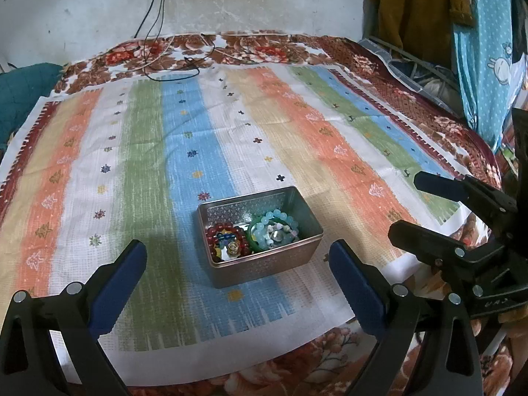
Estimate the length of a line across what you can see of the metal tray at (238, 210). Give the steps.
Physical size ~ 11.1 cm
Opposite edges: (252, 194), (271, 274)
Size in pixels = sqrt((271 - 252)**2 + (274 - 194)**2) = 82 px
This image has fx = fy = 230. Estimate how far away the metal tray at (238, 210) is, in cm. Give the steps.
Depth = focal length * physical size / size in pixels = 230 * 11.1 / 82 = 31.1 cm
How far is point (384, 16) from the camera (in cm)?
81.3
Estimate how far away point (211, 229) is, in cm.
31.7
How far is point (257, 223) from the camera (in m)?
0.340
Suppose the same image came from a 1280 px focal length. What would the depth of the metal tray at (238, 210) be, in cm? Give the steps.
Depth = focal length * physical size / size in pixels = 1280 * 11.1 / 82 = 173.3 cm
